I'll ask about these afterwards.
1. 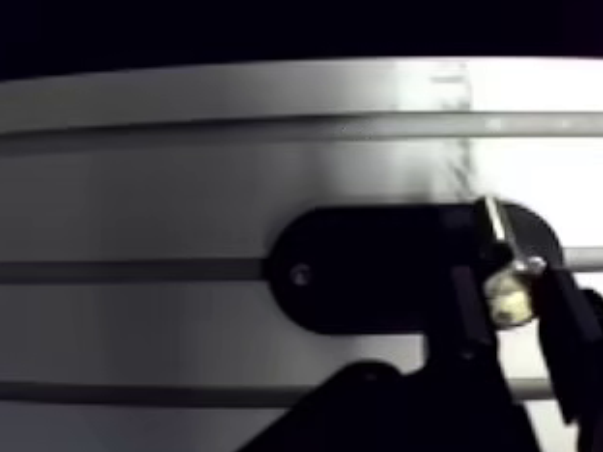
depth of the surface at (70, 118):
269 millimeters
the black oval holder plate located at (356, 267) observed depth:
257 millimeters
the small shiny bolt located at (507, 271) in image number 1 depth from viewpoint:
174 millimeters
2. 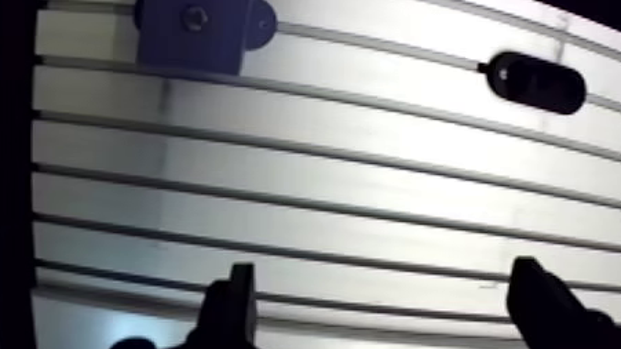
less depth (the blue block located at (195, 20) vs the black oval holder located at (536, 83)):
The blue block
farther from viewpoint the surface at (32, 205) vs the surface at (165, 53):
The surface at (32, 205)
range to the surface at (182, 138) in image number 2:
447 millimeters
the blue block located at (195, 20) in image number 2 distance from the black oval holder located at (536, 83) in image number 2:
279 millimeters
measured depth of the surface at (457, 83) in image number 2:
450 millimeters
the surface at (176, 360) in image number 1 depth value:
278 millimeters
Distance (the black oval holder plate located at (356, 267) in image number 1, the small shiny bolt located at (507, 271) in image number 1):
88 millimeters
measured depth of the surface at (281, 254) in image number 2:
490 millimeters
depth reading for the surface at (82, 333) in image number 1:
280 millimeters
